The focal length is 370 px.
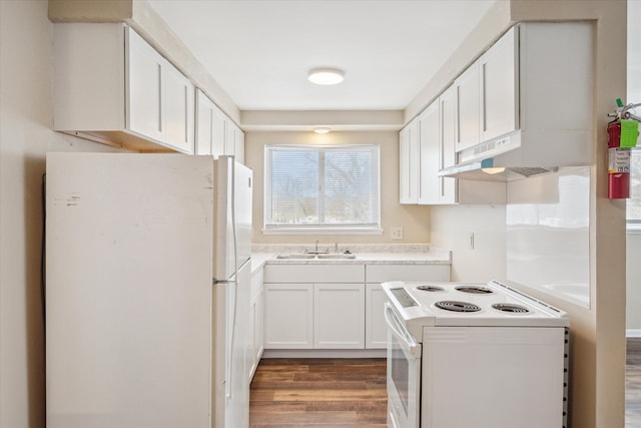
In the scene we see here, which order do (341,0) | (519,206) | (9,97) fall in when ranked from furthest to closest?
(519,206) > (341,0) > (9,97)

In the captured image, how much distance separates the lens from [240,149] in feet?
12.2

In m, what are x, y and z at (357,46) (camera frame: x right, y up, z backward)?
(0.22, 0.99, -2.21)

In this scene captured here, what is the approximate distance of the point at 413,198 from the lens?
333cm

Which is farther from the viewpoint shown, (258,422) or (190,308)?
(258,422)

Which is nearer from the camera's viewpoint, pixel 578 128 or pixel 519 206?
pixel 578 128

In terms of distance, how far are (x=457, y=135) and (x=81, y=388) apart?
2.24 m

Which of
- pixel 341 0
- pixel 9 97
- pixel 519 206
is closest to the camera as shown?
pixel 9 97

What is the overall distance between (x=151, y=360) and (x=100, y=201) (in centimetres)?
64

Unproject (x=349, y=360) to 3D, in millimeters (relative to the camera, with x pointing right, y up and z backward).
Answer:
(246, -1262, -3219)

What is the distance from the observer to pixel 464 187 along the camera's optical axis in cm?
230

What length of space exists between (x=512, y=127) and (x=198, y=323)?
60.0 inches

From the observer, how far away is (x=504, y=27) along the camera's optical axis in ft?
5.42

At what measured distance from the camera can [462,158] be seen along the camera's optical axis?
2.22 metres

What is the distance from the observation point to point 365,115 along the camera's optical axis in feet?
11.8

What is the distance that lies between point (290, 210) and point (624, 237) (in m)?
2.91

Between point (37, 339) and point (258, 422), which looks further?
point (258, 422)

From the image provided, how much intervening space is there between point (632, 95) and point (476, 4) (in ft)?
5.05

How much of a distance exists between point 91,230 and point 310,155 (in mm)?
2718

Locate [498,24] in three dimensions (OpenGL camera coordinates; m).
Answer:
(0.81, 0.86, -1.70)

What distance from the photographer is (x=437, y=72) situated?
8.50 ft

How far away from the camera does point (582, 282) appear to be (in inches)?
61.2

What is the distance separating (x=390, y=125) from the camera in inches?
143
